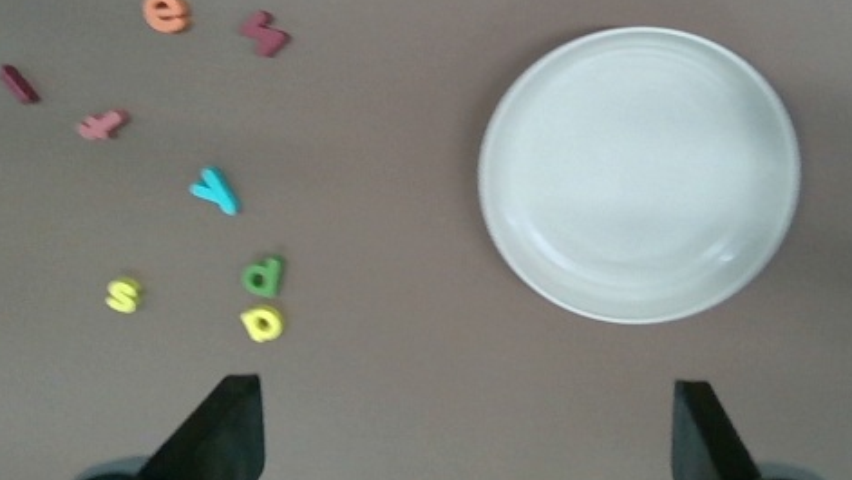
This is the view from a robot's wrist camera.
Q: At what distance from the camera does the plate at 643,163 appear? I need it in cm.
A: about 46.1 cm
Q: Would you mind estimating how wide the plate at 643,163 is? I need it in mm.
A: about 200 mm
